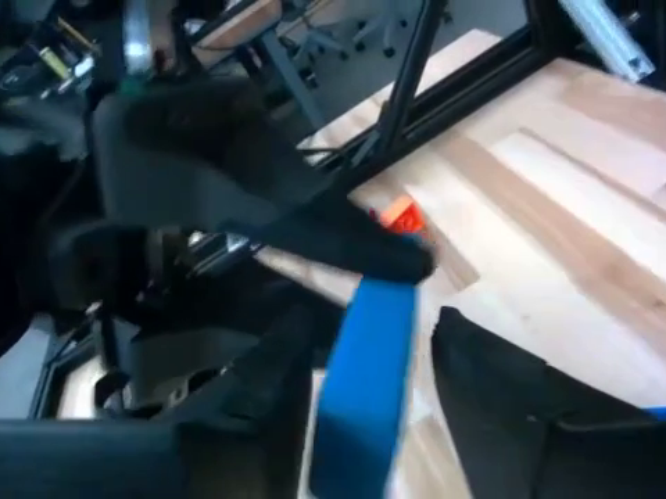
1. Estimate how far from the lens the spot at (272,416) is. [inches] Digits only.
2.5
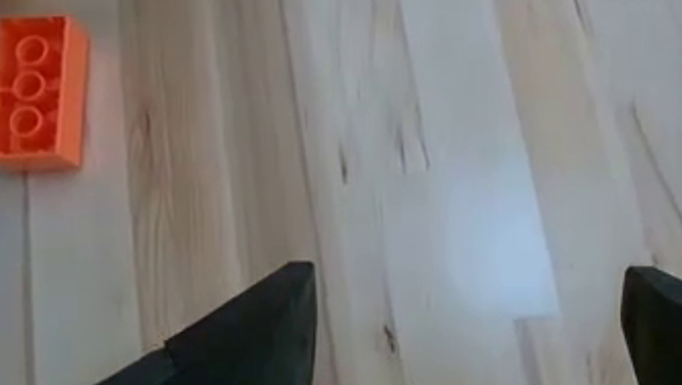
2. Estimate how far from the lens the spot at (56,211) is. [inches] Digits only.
11.8
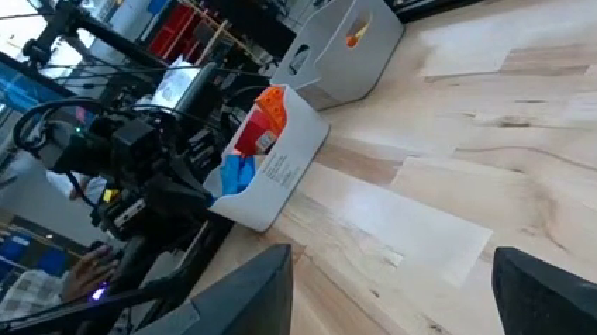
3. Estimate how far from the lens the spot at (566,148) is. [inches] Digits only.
10.5
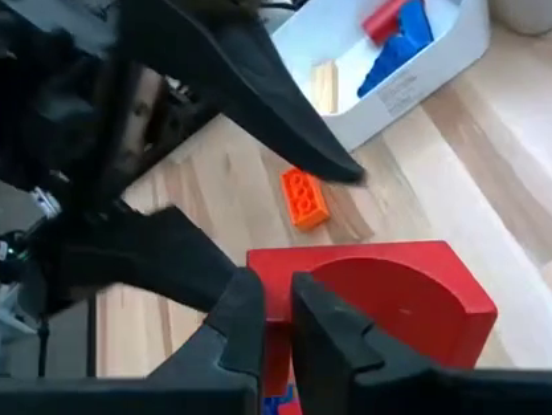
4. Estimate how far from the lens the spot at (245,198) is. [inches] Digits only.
20.1
